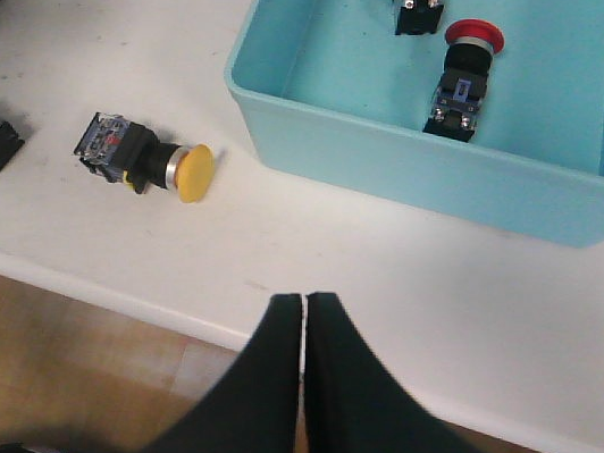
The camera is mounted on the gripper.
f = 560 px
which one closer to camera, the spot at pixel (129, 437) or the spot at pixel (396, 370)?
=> The spot at pixel (396, 370)
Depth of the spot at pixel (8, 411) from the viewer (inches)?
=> 41.7 in
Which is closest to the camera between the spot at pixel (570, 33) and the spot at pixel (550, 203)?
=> The spot at pixel (550, 203)
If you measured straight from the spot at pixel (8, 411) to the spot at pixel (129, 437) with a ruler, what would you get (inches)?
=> 9.2 in
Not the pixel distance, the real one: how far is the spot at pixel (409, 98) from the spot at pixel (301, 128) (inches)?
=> 5.1 in
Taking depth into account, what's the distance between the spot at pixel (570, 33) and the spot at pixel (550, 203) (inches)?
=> 7.3 in
